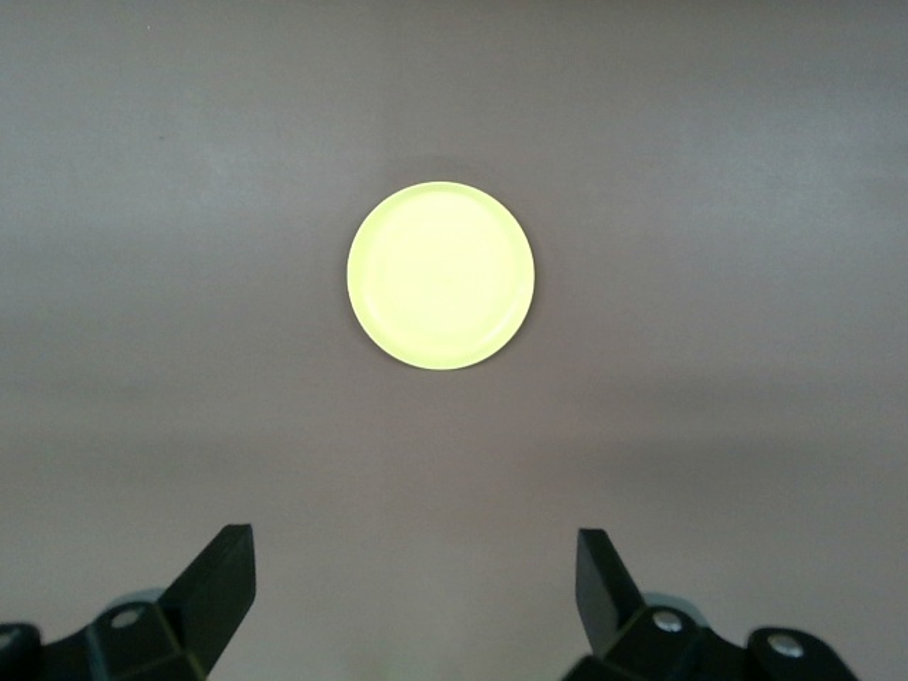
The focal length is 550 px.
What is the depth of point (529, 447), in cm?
57.7
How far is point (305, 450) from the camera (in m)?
0.584
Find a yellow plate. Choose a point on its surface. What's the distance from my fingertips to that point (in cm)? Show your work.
Where the fingertips would meet: at (421, 542), depth ≈ 16.4 cm
Yellow plate: at (440, 266), depth ≈ 55.1 cm
Forward = object depth − fingertip depth = 55.1 − 16.4 = 38.7 cm
Right of the fingertips ≈ -0.6 cm
Down from the fingertips ≈ -13.7 cm
Straight-line distance = √(forward² + right² + down²) = √(38.7² + (-0.6)² + (-13.7)²) = 41.1 cm
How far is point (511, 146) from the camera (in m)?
0.537
